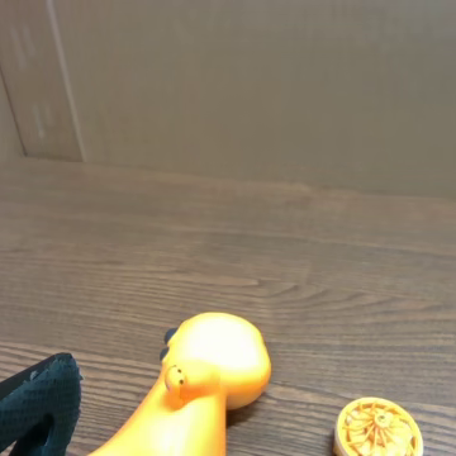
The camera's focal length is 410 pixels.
Operator: If I push the yellow disc from its left side, will it move toward the centre or away from the centre of the photo?
Robot: Away from the centre
Operator: Split the photo with one vertical cut so the yellow disc and the orange toy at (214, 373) land in different parts: is the orange toy in the left or right part?
Robot: Left
